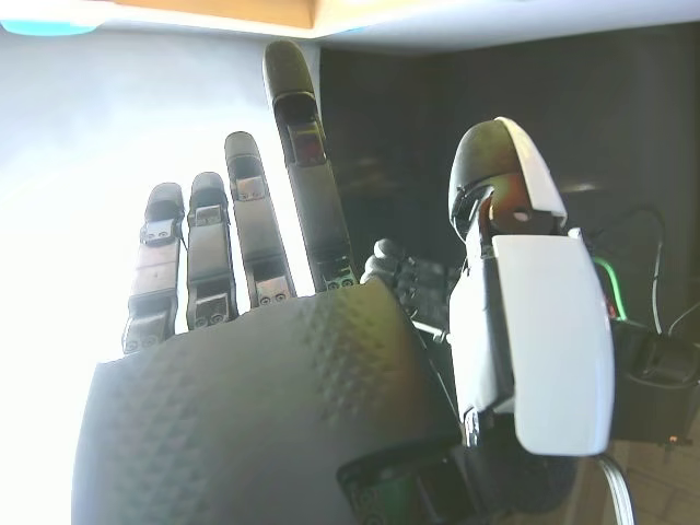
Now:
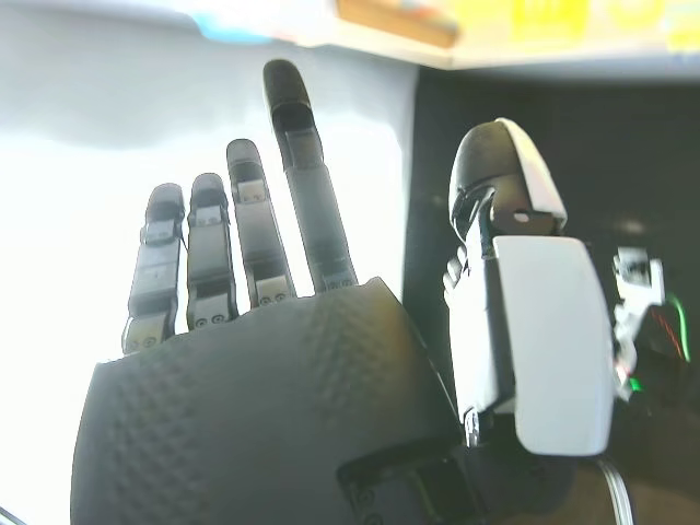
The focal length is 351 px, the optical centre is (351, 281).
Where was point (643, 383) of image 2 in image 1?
hidden
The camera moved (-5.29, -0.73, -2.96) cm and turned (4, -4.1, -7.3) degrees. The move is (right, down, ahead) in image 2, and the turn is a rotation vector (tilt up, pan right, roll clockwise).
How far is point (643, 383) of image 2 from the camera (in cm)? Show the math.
In image 1: hidden, so can't triangulate
Estimated depth ≈ 38.2 cm
